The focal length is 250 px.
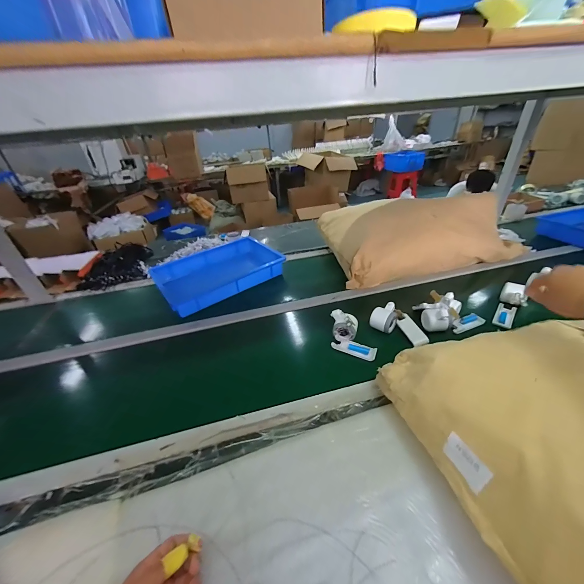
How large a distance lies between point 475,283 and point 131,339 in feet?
3.804

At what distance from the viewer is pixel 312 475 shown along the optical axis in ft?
1.375

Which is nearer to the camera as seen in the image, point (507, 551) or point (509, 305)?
point (507, 551)

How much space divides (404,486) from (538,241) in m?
1.235

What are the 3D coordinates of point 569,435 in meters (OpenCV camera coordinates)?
(0.298, 0.154, 0.274)

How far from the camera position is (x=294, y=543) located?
0.369 m

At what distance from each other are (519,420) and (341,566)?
0.303 metres

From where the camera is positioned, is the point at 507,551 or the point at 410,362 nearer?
the point at 507,551

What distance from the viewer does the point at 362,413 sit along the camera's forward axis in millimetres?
487

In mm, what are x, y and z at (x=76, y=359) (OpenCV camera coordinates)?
(-610, 190, 720)

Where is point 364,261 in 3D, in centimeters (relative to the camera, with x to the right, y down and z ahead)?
(22.7, -9.6, 80.1)

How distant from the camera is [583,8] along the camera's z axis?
42.6cm

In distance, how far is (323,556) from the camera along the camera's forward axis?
354 millimetres

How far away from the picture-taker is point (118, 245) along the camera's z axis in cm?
119.8

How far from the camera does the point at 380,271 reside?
807 mm

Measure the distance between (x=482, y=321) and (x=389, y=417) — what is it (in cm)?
41.0

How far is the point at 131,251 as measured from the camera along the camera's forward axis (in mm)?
1205

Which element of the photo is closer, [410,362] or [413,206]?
[410,362]

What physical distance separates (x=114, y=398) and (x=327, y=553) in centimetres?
68.3

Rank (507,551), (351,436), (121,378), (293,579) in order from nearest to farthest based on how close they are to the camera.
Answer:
(507,551)
(293,579)
(351,436)
(121,378)

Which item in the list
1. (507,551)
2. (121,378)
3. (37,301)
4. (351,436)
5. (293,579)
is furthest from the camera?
(37,301)

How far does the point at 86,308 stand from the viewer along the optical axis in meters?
0.950

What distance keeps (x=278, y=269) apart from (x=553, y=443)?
0.802 m
